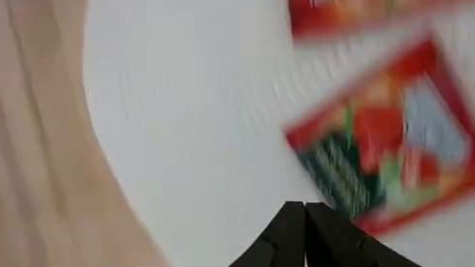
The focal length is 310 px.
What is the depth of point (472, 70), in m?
0.12
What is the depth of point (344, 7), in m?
0.13
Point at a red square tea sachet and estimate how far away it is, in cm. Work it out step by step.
Location: (394, 151)
Opposite edges: (353, 82), (440, 206)
Size in pixels = √((440 - 353)² + (206 - 82)²) = 151 px
Physical size ≈ 6.3 cm
Distance from the camera = focal length × physical size / size in pixels = 310 × 6.3 / 151 = 12.9 cm
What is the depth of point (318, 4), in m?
0.14
